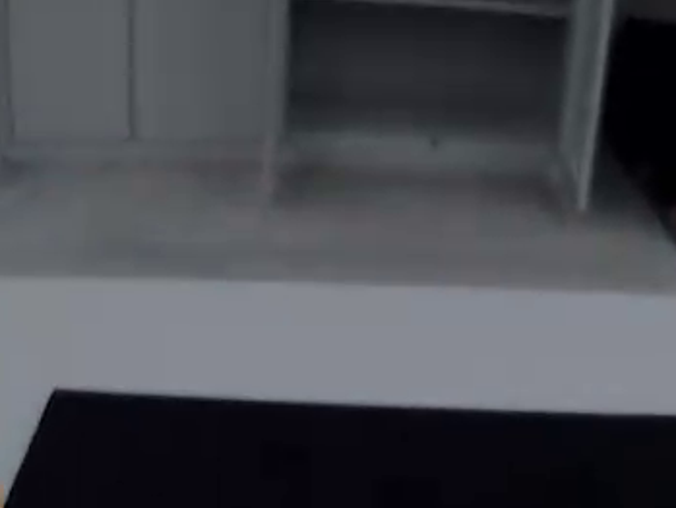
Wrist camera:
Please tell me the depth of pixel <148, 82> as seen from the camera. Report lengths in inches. That's 140.0 inches.
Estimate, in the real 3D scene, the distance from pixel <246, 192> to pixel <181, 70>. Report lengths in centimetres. About 49.4 centimetres, straight-line.
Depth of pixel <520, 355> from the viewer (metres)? 1.000 metres or so.
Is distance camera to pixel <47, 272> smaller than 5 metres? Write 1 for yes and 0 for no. 1
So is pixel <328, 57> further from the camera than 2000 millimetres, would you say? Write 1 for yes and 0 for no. 1
